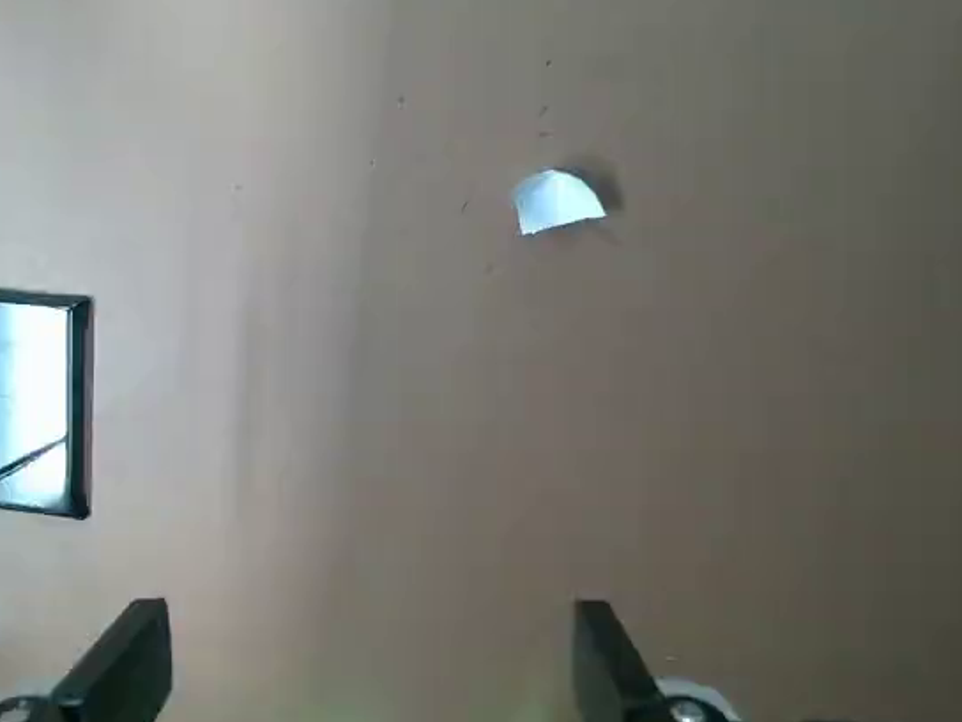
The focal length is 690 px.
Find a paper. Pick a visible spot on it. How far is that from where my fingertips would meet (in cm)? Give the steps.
Where the fingertips would meet: at (376, 607), depth ≈ 15.6 cm
Paper: at (550, 200), depth ≈ 56.2 cm
Forward = object depth - fingertip depth = 56.2 - 15.6 = 40.6 cm
Right of the fingertips ≈ 12.1 cm
Down from the fingertips ≈ -19.2 cm
Straight-line distance = √(forward² + right² + down²) = √(40.6² + 12.1² + (-19.2)²) = 46.5 cm
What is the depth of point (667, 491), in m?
0.61
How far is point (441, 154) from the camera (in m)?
0.57
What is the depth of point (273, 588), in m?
0.65
